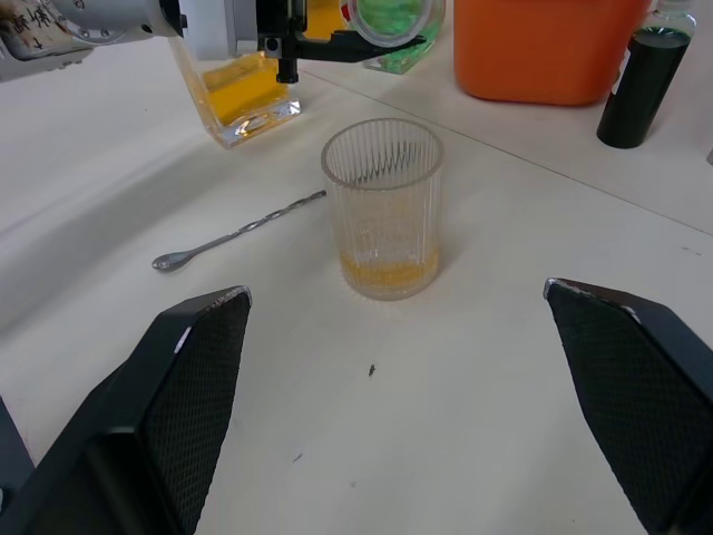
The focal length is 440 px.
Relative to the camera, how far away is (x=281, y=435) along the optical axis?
23.9 cm

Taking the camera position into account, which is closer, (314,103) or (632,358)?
(632,358)

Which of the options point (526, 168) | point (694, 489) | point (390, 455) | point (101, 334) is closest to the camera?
point (694, 489)

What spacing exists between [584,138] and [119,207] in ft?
1.356

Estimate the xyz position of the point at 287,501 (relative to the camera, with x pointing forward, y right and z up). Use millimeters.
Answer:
(217, -34, -118)

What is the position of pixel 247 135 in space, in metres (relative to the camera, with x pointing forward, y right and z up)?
(0.430, -0.107, 0.127)

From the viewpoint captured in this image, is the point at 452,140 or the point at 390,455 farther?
the point at 452,140

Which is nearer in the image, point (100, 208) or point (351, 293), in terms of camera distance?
point (351, 293)

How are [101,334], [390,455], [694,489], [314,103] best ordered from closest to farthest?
[694,489], [390,455], [101,334], [314,103]

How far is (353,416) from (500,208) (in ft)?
0.639

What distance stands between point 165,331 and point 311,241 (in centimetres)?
26.5

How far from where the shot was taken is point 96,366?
0.913ft

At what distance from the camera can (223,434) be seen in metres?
0.085

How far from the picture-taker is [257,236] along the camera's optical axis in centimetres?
34.1

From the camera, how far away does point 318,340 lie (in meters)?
0.277

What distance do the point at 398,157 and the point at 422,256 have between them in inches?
2.50

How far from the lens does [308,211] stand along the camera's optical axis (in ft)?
1.164

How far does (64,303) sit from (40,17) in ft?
0.608

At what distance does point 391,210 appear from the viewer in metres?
0.236

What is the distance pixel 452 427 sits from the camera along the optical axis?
0.233 meters

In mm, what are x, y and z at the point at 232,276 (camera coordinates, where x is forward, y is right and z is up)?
(317, -90, -9)

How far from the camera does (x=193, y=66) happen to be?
374mm

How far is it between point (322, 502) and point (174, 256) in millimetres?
209
